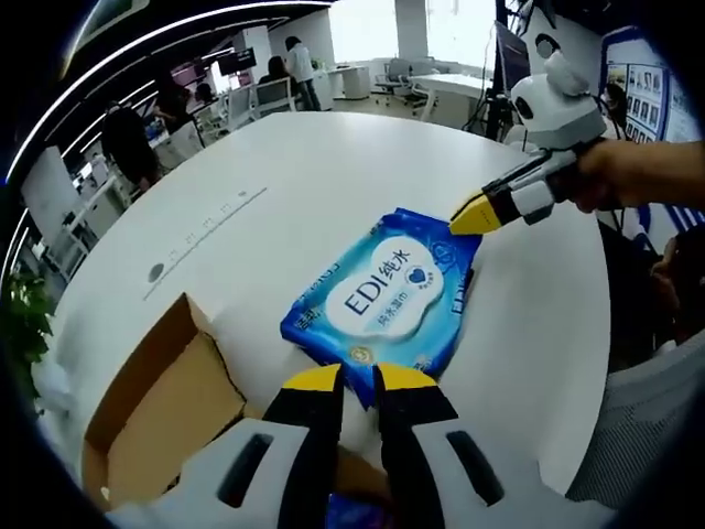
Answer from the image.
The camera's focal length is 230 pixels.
> The spot at (475,420) vs the spot at (267,161): is the first one nearer the camera?
Options: No | Yes
Yes
> What's the distance to the spot at (396,94) from the camera position?
Options: 7185 mm | 3489 mm
3489 mm
> How far back from the lens is the spot at (286,144)?
Options: 274 mm | 510 mm
510 mm
> Distance from the spot at (528,406) to the spot at (267,161)?
Options: 594 mm | 370 mm | 231 mm | 144 mm
594 mm
> Let me know the depth of the spot at (456,332).
Options: 165 mm | 472 mm | 279 mm
165 mm
